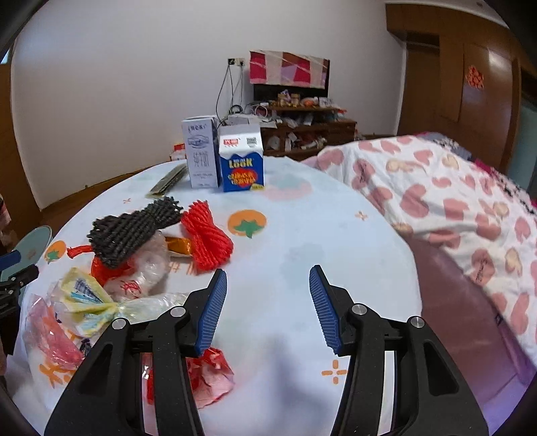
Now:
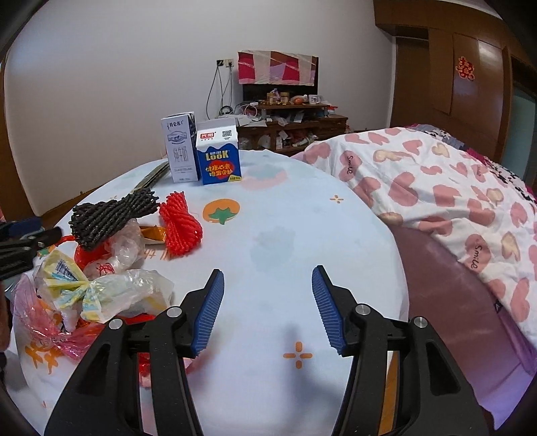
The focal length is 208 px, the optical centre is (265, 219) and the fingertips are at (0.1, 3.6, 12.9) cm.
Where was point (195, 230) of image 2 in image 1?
[226, 246]
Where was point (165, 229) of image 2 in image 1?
[190, 241]
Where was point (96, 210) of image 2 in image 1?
[120, 224]
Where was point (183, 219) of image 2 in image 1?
[212, 234]
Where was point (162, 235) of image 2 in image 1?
[187, 248]
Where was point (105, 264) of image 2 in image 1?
[130, 282]
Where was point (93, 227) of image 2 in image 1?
[118, 244]
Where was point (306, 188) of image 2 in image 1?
[330, 202]
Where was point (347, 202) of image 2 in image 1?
[371, 219]
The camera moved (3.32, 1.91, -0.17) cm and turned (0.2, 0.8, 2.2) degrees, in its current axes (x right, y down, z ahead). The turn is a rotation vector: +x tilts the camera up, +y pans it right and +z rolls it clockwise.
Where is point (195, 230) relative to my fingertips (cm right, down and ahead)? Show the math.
In image 1: (226, 246)
Lens distortion: too large to triangulate
Depth by eye ≈ 22.5 cm
Right of the camera ≈ -7.9 cm
Down from the camera ≈ 1.2 cm
From the fingertips = (right, down, depth) − fingertips = (-7.9, 1.2, 22.5) − (0.1, 3.6, 12.9) = (-8.0, -2.4, 9.6) cm
Is that point where the fingertips would close? no
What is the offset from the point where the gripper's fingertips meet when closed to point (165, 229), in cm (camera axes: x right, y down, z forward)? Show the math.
In image 1: (190, 241)
Lens distortion: too large to triangulate
Depth by eye ≈ 24.4 cm
Right of the camera ≈ -12.8 cm
Down from the camera ≈ 1.3 cm
From the fingertips = (right, down, depth) − fingertips = (-12.8, 1.3, 24.4) − (0.1, 3.6, 12.9) = (-12.9, -2.3, 11.5) cm
Is that point where the fingertips would close? no
